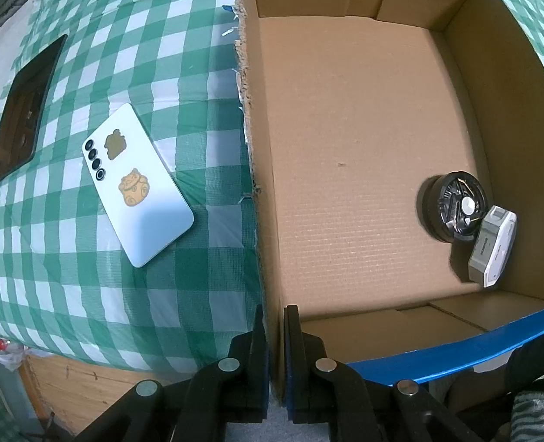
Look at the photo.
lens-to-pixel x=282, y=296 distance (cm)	18.0
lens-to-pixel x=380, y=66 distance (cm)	19.7
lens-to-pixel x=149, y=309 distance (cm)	20.1
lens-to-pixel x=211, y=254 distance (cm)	20.0
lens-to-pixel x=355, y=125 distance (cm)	19.4
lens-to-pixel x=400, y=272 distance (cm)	18.7
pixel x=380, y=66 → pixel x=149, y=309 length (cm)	29.5
